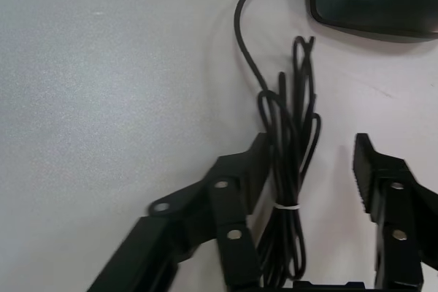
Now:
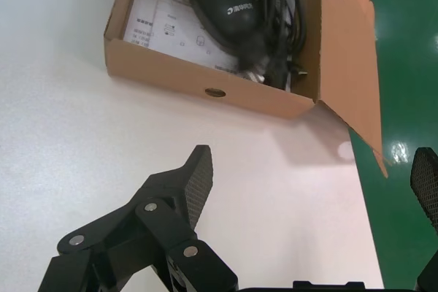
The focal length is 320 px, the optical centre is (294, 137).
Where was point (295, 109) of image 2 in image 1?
out of view
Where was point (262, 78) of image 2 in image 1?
out of view
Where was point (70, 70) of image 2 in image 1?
out of view
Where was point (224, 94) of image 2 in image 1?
out of view
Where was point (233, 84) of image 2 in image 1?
out of view
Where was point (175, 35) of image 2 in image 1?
out of view
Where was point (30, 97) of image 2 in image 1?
out of view
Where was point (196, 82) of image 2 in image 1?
out of view
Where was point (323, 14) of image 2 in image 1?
out of view
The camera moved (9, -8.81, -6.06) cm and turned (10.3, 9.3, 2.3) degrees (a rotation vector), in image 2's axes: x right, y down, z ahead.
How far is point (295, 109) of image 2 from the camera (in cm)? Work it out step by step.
Same point in image 1: out of view, so can't triangulate
Estimated depth ≈ 31.0 cm
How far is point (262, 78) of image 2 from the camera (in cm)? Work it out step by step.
Same point in image 1: out of view, so can't triangulate
Estimated depth ≈ 32.2 cm
